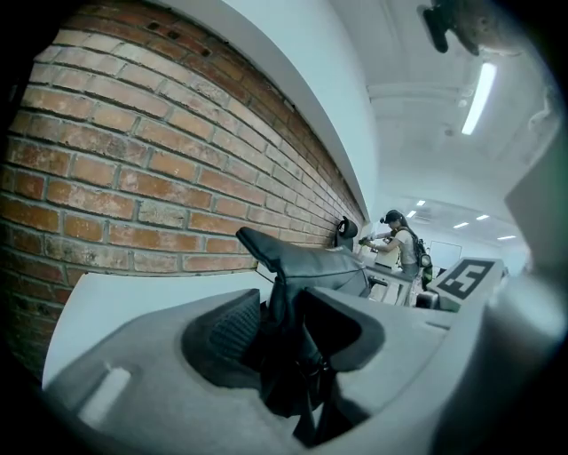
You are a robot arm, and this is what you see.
measured distance the bag at (311, 267) to pixel (280, 237) ... 18.5 inches
straight-line distance pixel (398, 143) to pixel (328, 189) ... 105.3 inches
more remote of pixel (280, 237) and pixel (219, 267) ... pixel (280, 237)
pixel (398, 143) farther than pixel (328, 189) by ... 42.6 inches
distance between pixel (177, 219) and pixel (219, 267) ... 7.7 inches
est. distance pixel (377, 192) to pixel (250, 224) ... 114.0 inches
farther one between the bag at (311, 267) and pixel (177, 219) ... pixel (177, 219)
pixel (250, 224)-pixel (377, 192) closer to camera ... pixel (250, 224)
